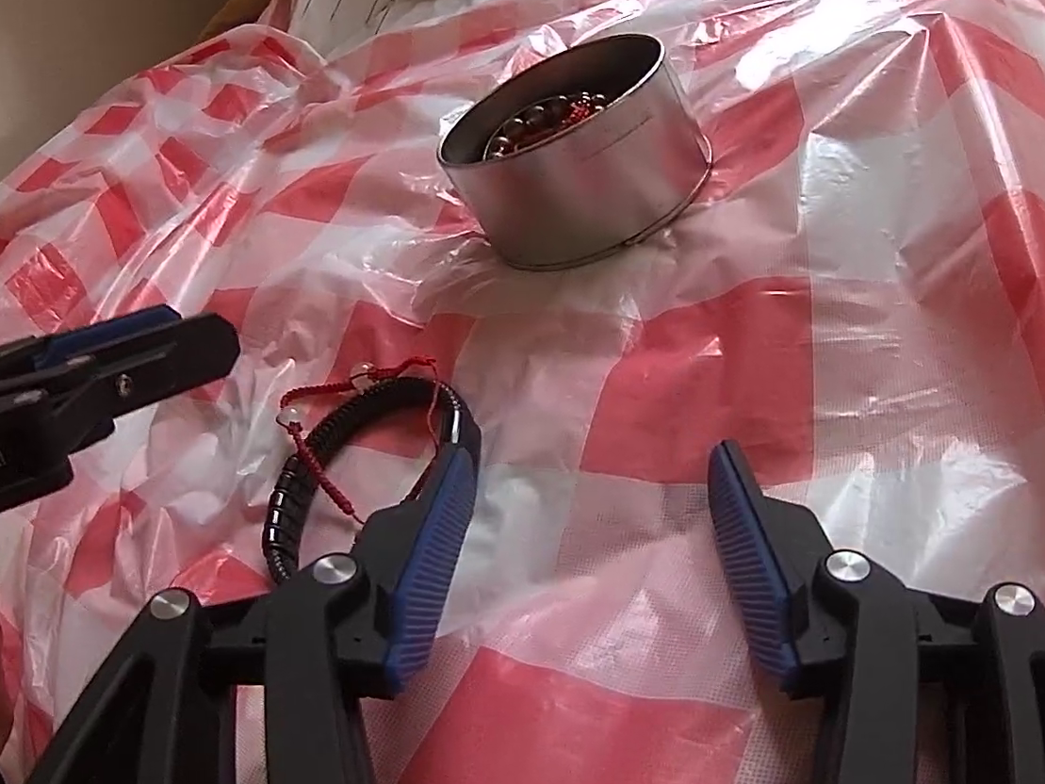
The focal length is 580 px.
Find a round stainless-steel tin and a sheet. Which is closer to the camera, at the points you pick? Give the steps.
Round stainless-steel tin: pixel (585, 192), depth ≈ 18.9 cm
Sheet: pixel (999, 277), depth ≈ 10.4 cm
Depths: 10.4 < 18.9
Answer: sheet
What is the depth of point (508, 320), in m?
0.192
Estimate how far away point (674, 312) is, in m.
0.168
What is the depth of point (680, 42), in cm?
29.7
